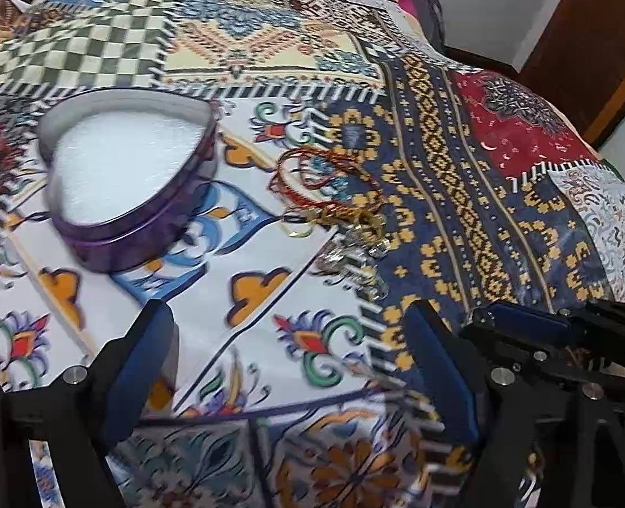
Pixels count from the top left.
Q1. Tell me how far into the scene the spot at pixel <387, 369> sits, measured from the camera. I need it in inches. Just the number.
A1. 6.0

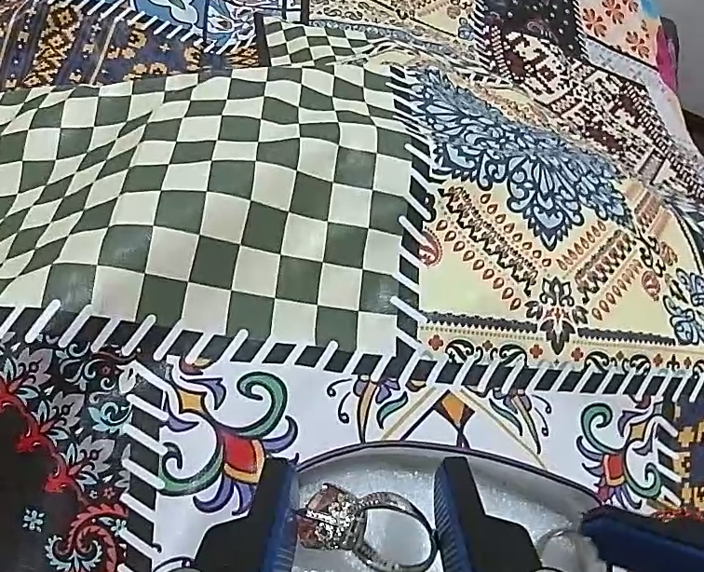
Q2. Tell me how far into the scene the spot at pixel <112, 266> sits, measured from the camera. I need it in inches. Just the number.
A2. 6.2

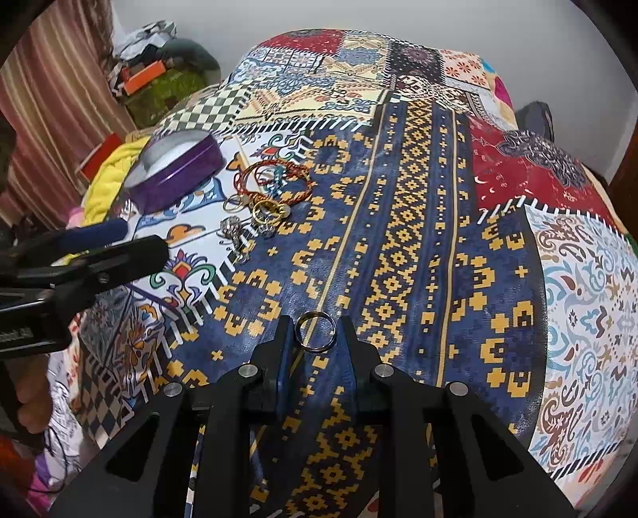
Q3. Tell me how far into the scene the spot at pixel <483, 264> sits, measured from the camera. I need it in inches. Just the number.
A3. 4.1

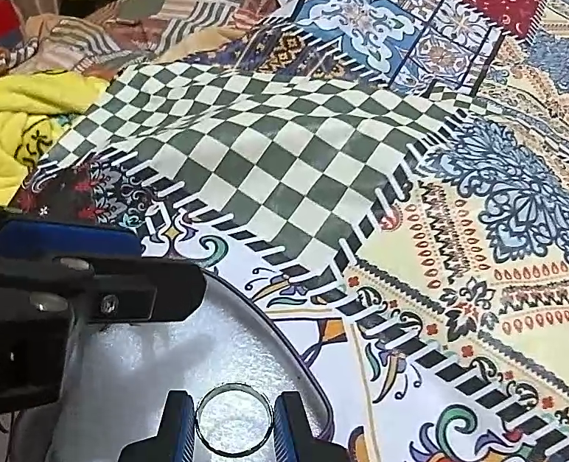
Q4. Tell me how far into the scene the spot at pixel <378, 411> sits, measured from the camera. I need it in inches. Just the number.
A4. 6.3

